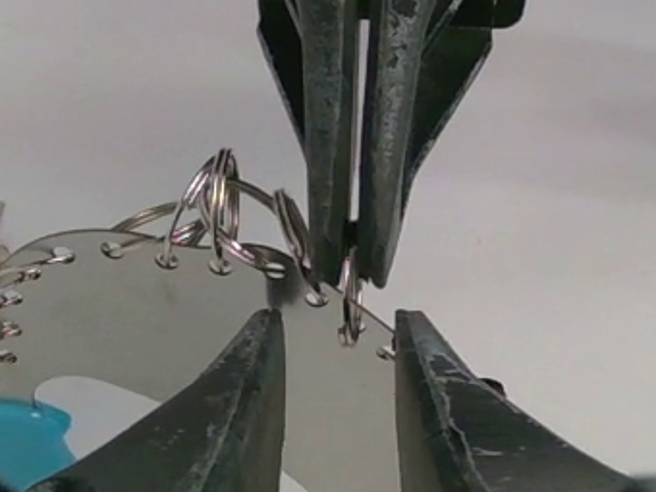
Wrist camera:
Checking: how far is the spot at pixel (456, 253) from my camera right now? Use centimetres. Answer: around 40.8 centimetres
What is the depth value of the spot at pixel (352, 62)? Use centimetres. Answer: around 13.4 centimetres
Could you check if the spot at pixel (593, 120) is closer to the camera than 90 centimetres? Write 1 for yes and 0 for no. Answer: 1
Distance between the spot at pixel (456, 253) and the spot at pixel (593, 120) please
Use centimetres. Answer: around 13.3 centimetres
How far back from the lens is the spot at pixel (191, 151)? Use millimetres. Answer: around 489 millimetres
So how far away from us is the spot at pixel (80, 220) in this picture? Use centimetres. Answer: around 45.4 centimetres
